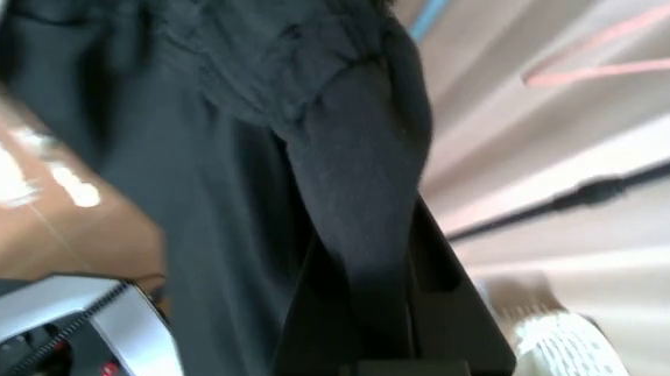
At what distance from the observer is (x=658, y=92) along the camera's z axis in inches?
20.85

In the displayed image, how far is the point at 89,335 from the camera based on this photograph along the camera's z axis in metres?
0.744

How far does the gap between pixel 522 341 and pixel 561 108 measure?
59.3 centimetres

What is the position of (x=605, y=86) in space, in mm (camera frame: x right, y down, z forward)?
(446, -167, 608)

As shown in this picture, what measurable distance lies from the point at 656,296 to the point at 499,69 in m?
0.581

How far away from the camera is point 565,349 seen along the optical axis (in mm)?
1139

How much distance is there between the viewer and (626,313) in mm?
859

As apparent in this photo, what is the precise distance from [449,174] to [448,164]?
0.115ft

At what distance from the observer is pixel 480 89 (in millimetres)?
761

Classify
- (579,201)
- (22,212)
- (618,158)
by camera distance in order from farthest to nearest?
(22,212), (618,158), (579,201)

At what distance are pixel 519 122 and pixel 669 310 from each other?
49.7 cm

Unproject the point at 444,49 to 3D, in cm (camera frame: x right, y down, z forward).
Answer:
(22.1, -28.0, 75.7)

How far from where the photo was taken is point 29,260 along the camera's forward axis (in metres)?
0.944

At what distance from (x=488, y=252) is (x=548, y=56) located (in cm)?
66.0

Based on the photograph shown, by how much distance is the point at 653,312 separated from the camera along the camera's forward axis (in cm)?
79.8

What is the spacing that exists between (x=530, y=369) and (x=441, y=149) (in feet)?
2.842

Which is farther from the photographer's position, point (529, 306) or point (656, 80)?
point (529, 306)

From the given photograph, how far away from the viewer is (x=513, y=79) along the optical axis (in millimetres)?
681

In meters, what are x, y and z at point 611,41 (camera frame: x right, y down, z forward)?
(0.419, -0.223, 0.559)

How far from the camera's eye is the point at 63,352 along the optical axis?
0.736 metres

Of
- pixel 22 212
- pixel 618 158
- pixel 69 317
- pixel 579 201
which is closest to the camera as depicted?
pixel 579 201

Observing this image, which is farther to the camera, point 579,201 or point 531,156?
point 531,156
